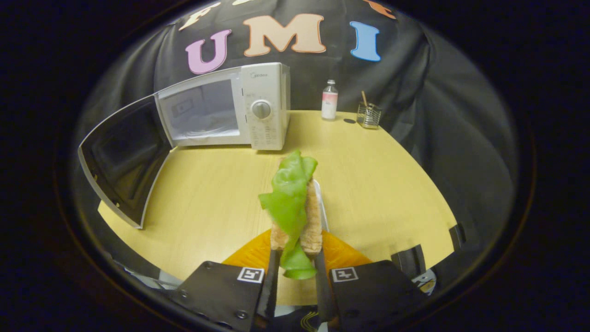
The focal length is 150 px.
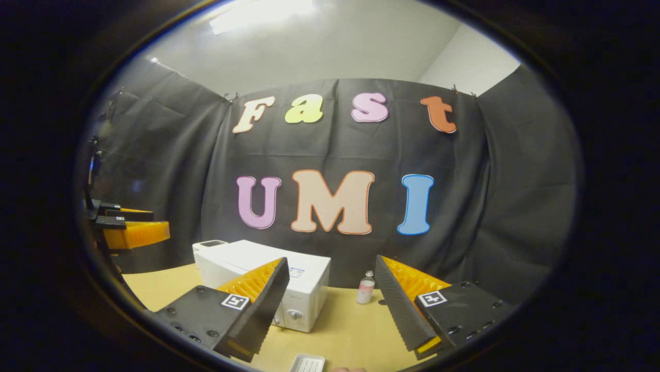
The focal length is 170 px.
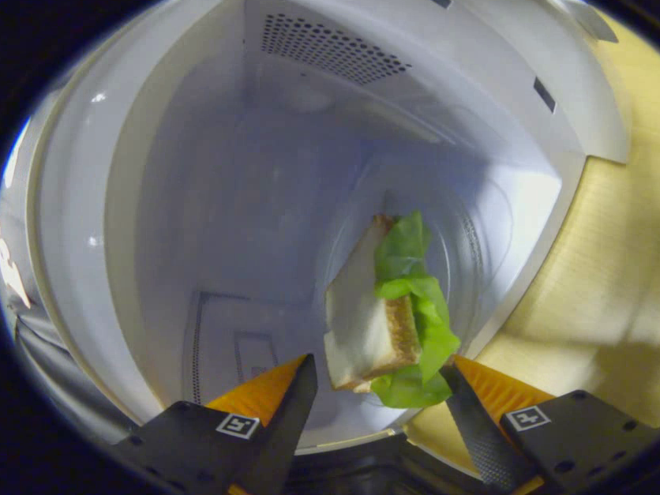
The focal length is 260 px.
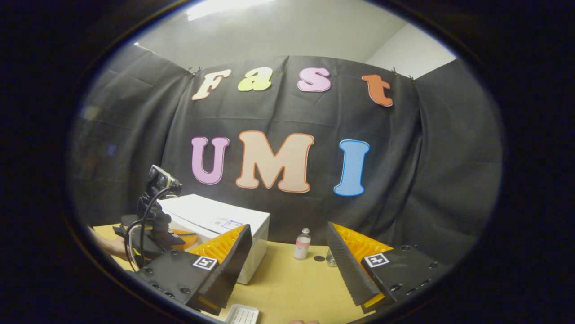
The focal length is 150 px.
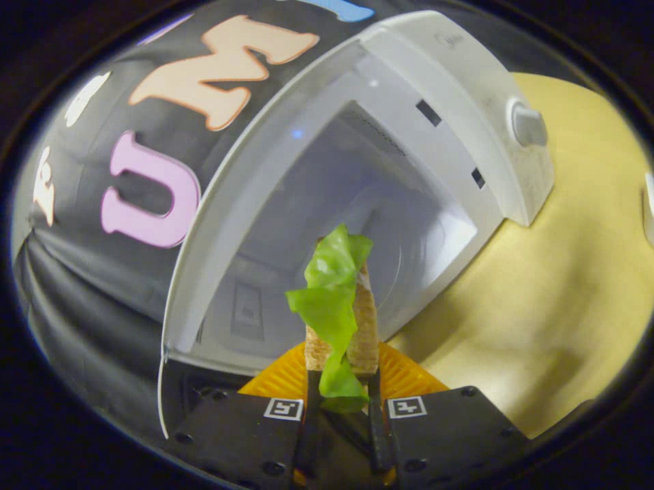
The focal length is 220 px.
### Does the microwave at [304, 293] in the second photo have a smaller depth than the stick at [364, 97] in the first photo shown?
yes

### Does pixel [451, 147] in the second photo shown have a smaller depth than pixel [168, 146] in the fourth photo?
yes

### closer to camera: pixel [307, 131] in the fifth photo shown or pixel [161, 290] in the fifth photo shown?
pixel [307, 131] in the fifth photo shown

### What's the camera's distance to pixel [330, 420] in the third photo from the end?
17.1 centimetres

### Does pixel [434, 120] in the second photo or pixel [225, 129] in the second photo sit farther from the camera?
pixel [225, 129] in the second photo

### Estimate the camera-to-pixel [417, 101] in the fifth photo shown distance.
9.9 centimetres

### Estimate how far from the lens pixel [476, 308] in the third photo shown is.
13.7 centimetres

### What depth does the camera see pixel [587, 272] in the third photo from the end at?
10.1 centimetres

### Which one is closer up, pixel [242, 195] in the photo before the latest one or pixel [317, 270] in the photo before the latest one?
pixel [317, 270] in the photo before the latest one

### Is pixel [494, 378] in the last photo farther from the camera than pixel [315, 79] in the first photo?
no

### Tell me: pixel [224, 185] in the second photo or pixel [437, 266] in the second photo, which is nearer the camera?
pixel [437, 266] in the second photo

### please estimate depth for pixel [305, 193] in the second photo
74.5 centimetres

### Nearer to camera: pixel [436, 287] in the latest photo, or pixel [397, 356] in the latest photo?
pixel [397, 356] in the latest photo

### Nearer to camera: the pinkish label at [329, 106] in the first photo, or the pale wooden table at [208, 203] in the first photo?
the pale wooden table

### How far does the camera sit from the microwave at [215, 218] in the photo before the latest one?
41.7 centimetres

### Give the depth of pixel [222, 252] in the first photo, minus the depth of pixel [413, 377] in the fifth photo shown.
10.4 centimetres

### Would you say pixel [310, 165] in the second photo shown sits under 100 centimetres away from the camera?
yes

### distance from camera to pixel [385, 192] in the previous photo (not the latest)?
62.4 centimetres

